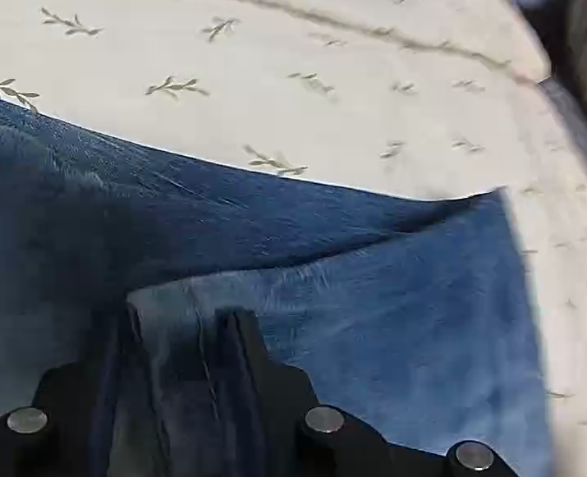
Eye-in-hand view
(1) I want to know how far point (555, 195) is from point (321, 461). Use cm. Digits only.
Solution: 35
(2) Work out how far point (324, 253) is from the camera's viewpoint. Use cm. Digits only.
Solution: 17
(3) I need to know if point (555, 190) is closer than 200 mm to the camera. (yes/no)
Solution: No
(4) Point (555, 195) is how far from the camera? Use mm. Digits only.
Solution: 356
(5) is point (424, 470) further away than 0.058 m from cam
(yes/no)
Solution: Yes
